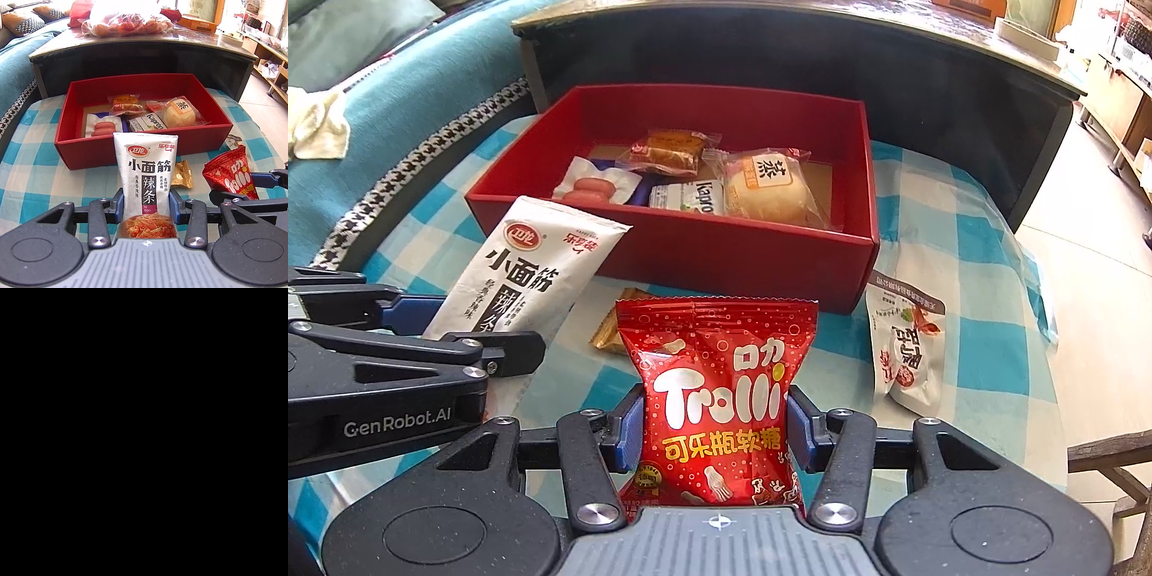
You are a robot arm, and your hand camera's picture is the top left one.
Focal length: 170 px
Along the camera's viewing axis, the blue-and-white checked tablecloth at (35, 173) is 0.243 metres out.
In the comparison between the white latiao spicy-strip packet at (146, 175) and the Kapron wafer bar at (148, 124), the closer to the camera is the white latiao spicy-strip packet.
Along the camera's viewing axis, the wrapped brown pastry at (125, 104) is 0.314 metres out.
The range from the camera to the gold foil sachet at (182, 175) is 0.253 metres.
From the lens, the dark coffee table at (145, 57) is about 0.356 metres away.
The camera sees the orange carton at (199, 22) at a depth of 0.499 metres.
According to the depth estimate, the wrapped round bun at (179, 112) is 0.279 metres from the camera.
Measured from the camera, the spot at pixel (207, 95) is 0.307 metres away.
